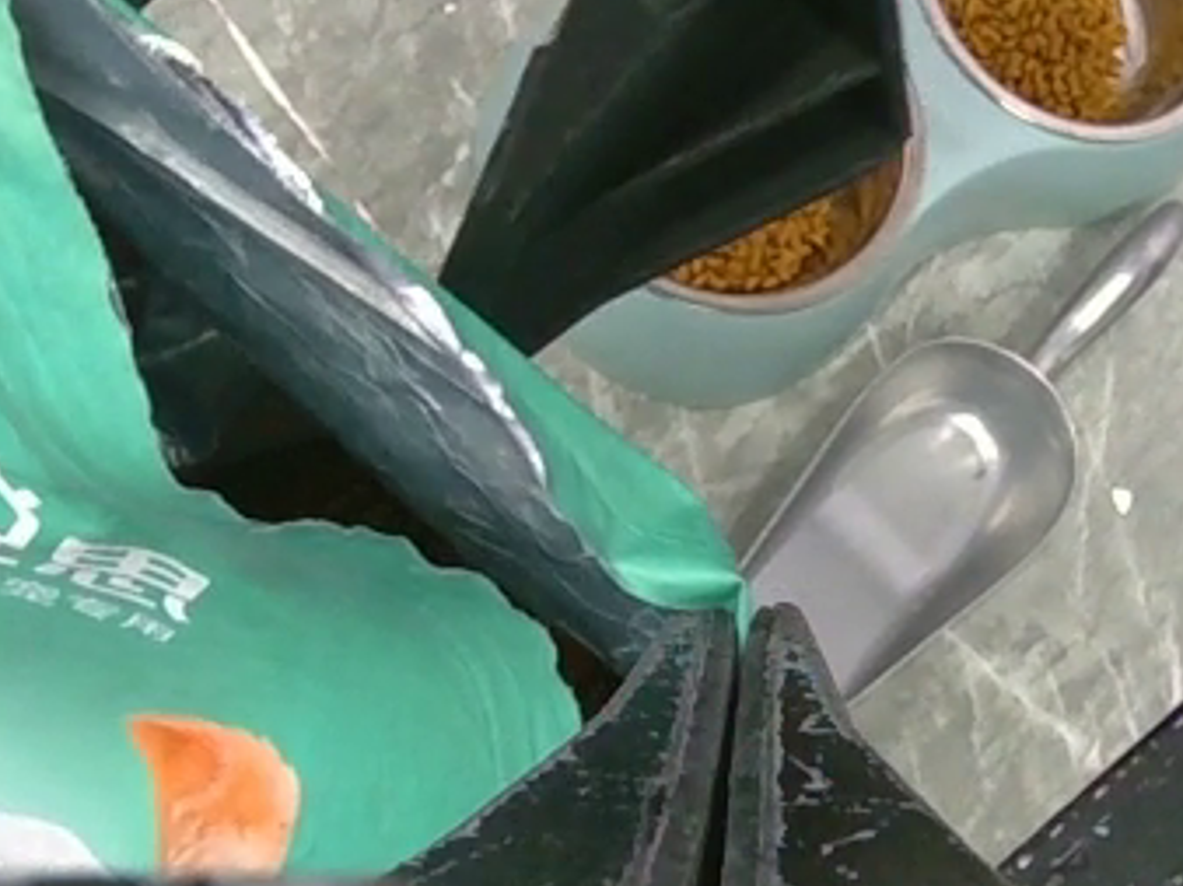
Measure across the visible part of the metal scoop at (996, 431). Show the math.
Actual size: about 8.1 cm
Edge pixels: (915, 350), (1066, 501)
Size in the image = sqrt((1066 - 915)^2 + (501 - 350)^2) = 214 px
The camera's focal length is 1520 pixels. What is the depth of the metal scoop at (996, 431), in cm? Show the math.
Depth = focal length * actual size / size in the image = 1520 * 8.1 / 214 = 57.5 cm
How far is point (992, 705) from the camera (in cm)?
53.9
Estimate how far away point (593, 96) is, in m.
0.181
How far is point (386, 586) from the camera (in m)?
0.166
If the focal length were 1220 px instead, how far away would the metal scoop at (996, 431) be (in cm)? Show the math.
Depth = focal length * actual size / size in the image = 1220 * 8.1 / 214 = 46.2 cm
